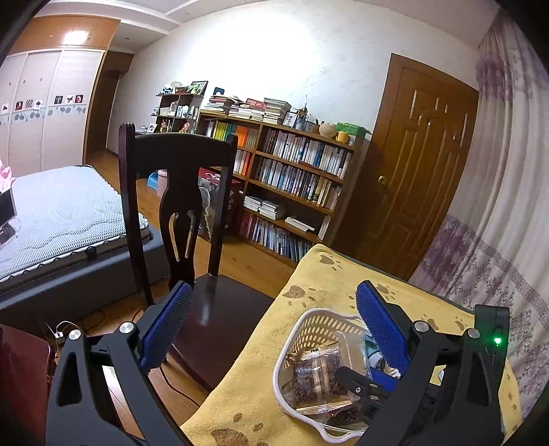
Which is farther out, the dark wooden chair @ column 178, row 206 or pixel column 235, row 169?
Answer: Pixel column 235, row 169
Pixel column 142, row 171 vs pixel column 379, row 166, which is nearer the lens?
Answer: Pixel column 142, row 171
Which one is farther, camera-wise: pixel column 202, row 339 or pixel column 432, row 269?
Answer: Pixel column 432, row 269
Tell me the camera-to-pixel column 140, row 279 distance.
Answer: About 501 mm
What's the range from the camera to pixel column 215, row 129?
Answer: About 1994 mm
